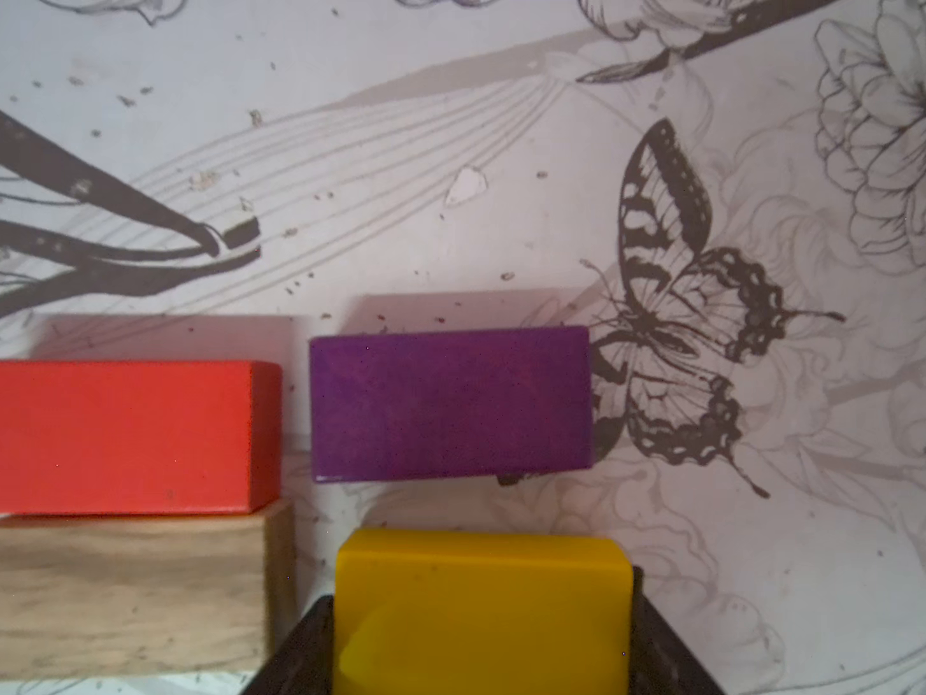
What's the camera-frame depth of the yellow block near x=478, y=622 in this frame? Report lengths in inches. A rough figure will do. Roughly 3 inches from the viewpoint.
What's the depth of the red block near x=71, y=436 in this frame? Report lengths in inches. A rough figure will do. Roughly 3 inches from the viewpoint.
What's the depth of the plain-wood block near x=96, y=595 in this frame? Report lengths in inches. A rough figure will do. Roughly 3 inches from the viewpoint.
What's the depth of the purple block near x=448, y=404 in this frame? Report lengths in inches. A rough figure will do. Roughly 4 inches from the viewpoint.
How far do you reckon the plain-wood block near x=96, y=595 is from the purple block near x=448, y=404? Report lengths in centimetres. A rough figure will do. About 8 centimetres.
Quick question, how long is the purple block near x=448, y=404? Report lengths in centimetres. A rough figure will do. Estimated 6 centimetres.
